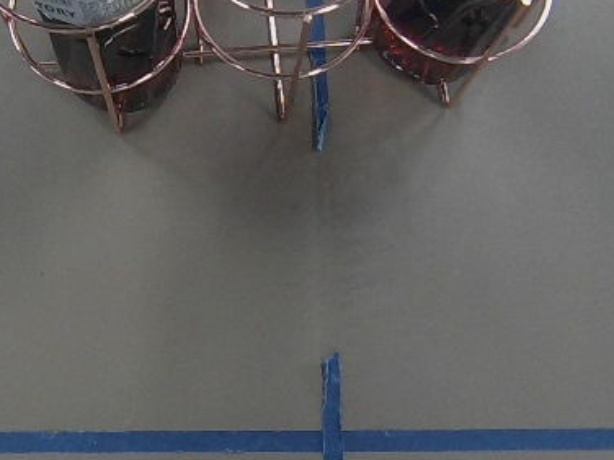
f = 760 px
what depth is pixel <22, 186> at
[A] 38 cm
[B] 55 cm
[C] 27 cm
A
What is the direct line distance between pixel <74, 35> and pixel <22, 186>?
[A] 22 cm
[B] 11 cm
B
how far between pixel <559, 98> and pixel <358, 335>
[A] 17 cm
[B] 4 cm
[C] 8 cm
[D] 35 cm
A
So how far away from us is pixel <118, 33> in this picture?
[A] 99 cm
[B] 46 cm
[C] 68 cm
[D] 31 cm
D
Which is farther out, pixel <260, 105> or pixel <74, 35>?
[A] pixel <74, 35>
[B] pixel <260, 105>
B
